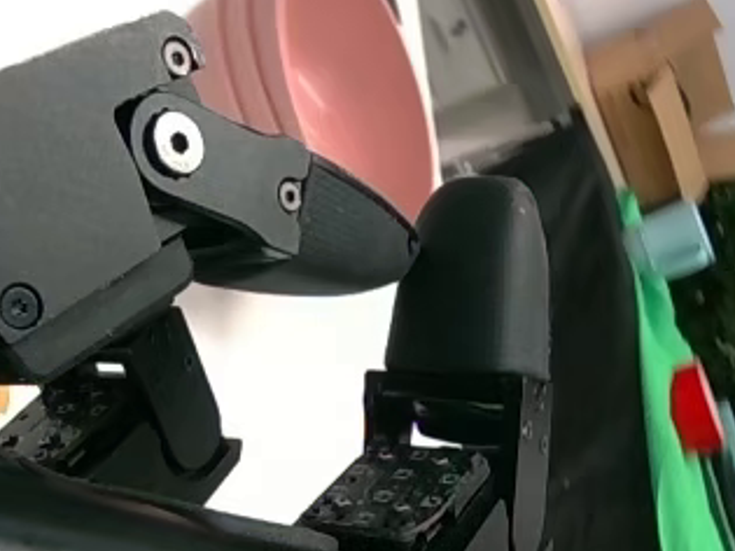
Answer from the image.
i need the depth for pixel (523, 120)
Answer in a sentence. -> The camera is 2.074 meters from pixel (523, 120).
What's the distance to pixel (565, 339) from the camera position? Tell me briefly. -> Somewhere near 1.031 meters.
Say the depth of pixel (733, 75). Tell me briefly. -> 2.326 meters.
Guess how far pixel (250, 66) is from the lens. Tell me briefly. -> About 0.344 meters from the camera.
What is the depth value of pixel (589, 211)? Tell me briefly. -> Somewhere near 1.102 meters.
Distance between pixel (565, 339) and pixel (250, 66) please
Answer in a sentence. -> They're about 0.752 meters apart.
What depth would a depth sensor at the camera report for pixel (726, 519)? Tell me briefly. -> Roughly 1.083 meters.
